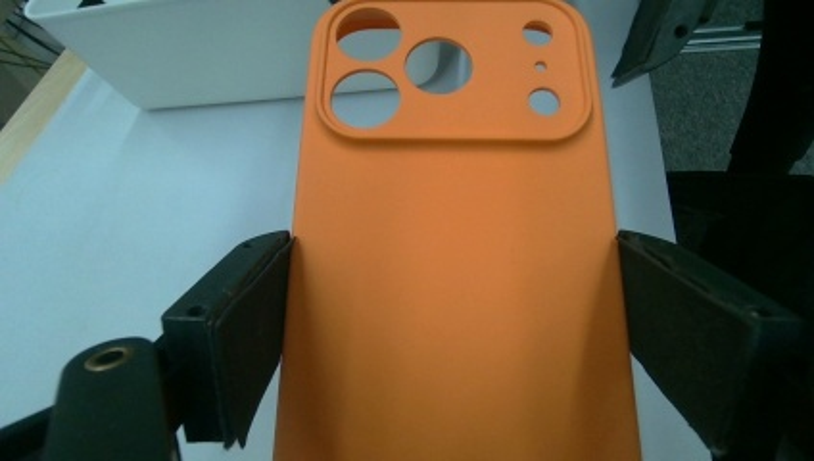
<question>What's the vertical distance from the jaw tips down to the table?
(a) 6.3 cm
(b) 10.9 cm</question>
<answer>b</answer>
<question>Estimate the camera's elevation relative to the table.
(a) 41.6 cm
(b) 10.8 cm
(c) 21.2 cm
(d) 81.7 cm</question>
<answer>c</answer>
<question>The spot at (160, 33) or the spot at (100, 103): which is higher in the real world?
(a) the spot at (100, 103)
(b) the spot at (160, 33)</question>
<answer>b</answer>
